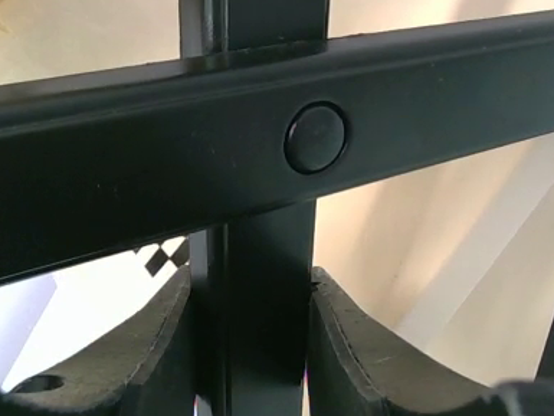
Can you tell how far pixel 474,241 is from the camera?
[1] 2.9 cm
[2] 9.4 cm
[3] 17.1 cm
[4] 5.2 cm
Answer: 3
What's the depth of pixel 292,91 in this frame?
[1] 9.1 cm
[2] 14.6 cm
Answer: 1
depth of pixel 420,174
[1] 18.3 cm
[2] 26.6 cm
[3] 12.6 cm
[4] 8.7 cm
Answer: 1
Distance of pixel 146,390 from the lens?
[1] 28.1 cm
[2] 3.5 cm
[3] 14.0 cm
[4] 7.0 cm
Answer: 4
